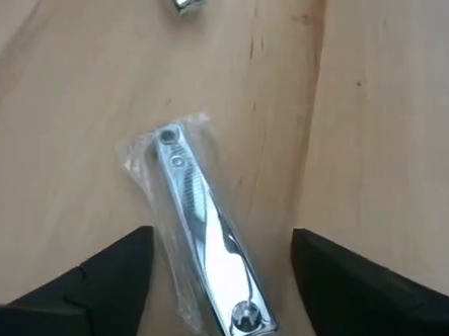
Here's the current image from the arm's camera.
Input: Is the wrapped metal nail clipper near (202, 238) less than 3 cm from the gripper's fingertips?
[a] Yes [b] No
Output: a
